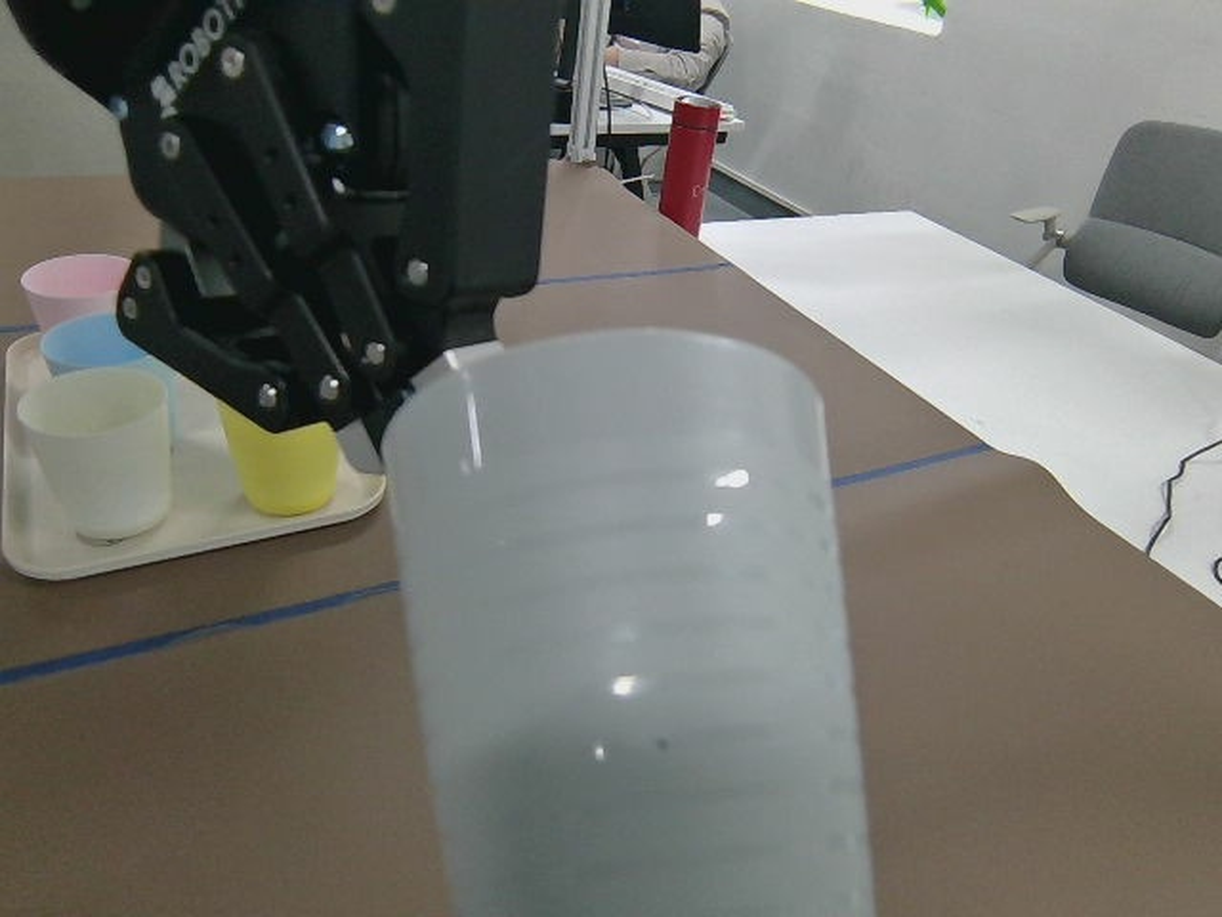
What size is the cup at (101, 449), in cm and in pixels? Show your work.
Real span ~ 10.2 cm
Opposite edges: (84, 370), (121, 538)
Span in the image = sqrt((121 - 84)**2 + (538 - 370)**2) = 172 px
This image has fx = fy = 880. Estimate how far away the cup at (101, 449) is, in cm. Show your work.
Depth = focal length * real span / span in the image = 880 * 10.2 / 172 = 52.2 cm
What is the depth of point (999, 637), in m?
0.555
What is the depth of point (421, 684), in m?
0.145
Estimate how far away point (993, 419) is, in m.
1.015
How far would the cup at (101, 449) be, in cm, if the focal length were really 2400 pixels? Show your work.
Depth = focal length * real span / span in the image = 2400 * 10.2 / 172 = 142.3 cm
